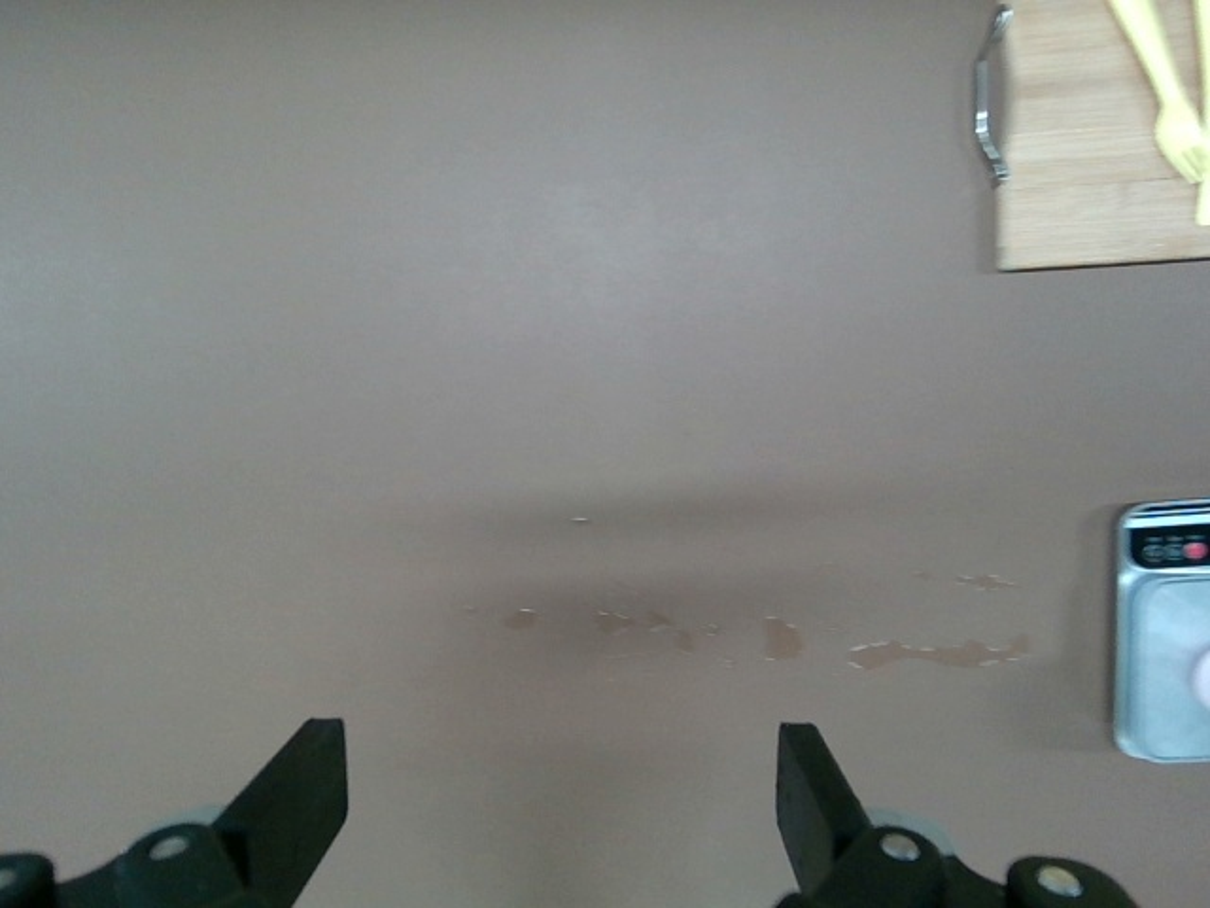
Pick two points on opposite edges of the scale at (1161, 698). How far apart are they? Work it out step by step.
Physical size: about 19.4 cm
Edges: (1162, 504), (1162, 761)
Apparent size = 761 - 504 = 257 px
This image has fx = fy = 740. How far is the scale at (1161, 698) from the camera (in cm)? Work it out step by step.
Depth = focal length * physical size / apparent size = 740 * 19.4 / 257 = 55.9 cm
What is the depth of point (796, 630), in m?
0.579
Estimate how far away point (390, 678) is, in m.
0.601
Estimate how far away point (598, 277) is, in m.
0.547
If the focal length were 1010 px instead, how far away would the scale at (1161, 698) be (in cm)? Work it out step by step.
Depth = focal length * physical size / apparent size = 1010 * 19.4 / 257 = 76.2 cm
